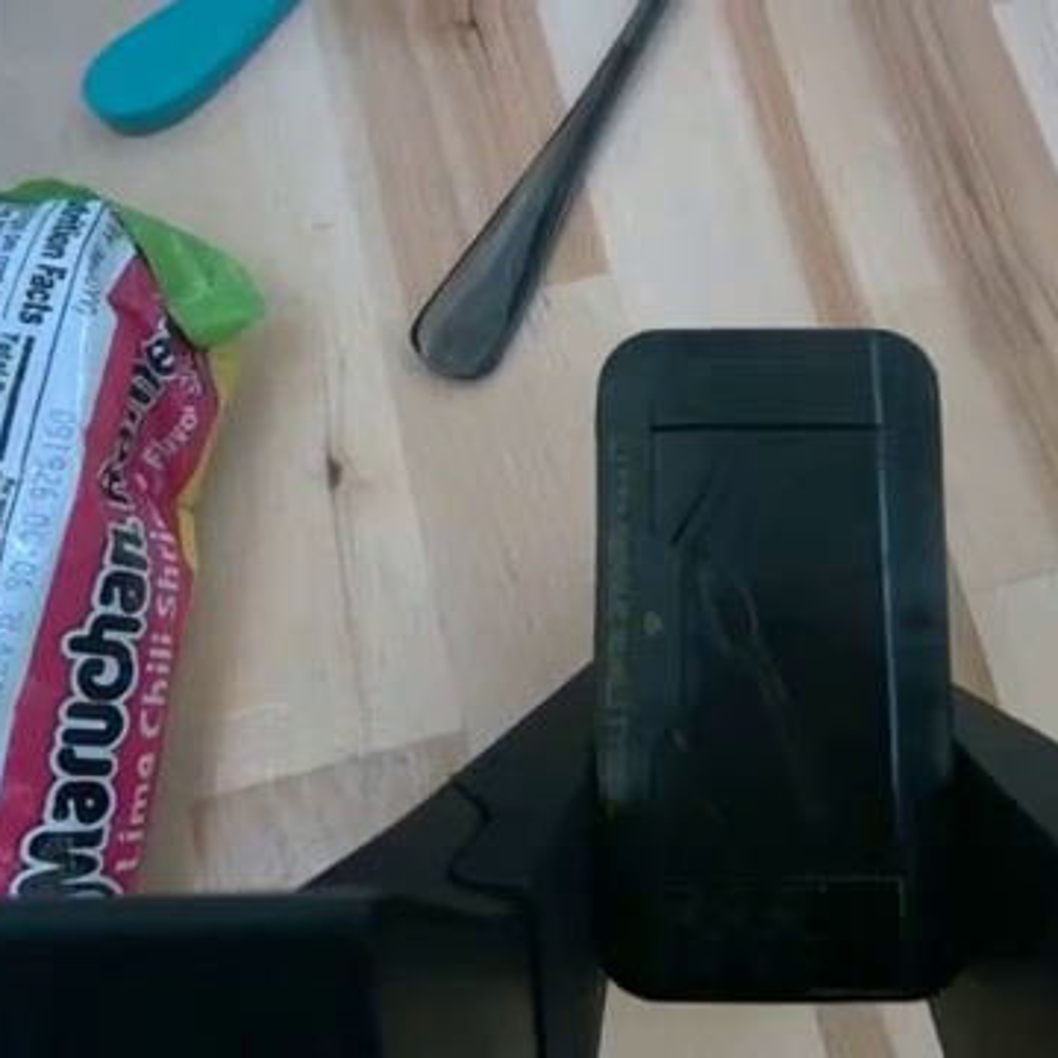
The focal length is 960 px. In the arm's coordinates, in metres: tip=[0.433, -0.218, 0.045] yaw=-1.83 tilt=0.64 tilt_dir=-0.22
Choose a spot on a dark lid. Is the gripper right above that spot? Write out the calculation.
Dark lid: pixel (774, 589)
Going straight down, the gripper lands at: (758, 704)
Offset right in the image ≈ 0.000 m
Offset up in the image ≈ 0.005 m
Image right, in the arm's axes = (cos(yaw), sin(yaw)) = (cos(-1.83), sin(-1.83)) = (-0.256, -0.967)
Image up, in the arm's axes = (-sin(yaw), cos(yaw)) = (0.967, -0.256)
Move = offset right × image right + offset up × image up = 0.000 × (-0.256, -0.967) + 0.005 × (0.967, -0.256) = (0.005, -0.001) m
Goal = tip + move = (0.433, -0.218) + (0.005, -0.001) = (0.438, -0.219) m
Distance to move = √(0.005² + (-0.001)²) = 0.005 m
Lined up (within 0.02 m)? 0.005 < 0.02, so yes
